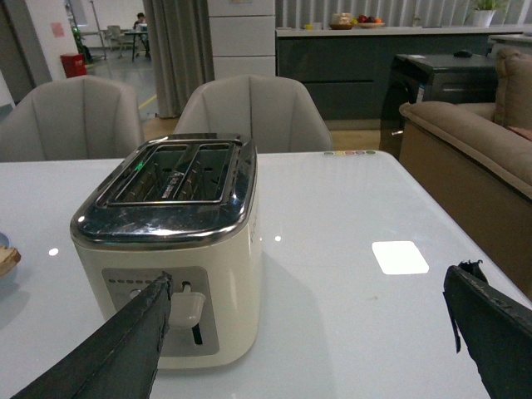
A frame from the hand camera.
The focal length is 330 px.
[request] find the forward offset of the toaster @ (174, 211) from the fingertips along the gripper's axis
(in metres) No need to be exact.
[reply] 0.15
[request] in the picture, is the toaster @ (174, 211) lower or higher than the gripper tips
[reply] higher
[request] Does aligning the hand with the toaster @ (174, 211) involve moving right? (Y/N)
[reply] N
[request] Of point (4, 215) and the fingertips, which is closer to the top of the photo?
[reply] point (4, 215)
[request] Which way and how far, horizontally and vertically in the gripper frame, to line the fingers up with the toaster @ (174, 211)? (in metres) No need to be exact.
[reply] left: 0.08; down: 0.07
